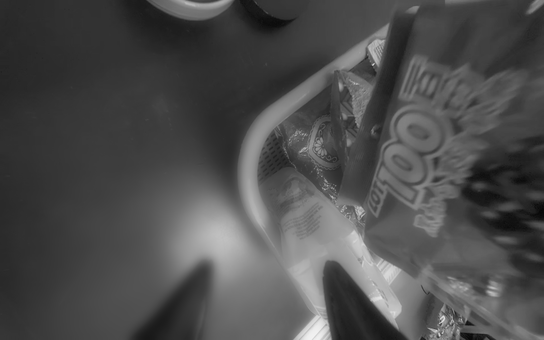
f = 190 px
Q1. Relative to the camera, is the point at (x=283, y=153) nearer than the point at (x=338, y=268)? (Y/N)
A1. N.

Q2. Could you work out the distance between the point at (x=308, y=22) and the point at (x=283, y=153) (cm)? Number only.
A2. 19.5

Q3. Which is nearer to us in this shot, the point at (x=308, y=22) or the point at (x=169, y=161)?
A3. point at (x=169, y=161)

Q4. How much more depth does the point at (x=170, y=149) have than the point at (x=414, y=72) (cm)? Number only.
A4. 11.0

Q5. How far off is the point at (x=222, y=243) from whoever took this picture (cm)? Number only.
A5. 25.4

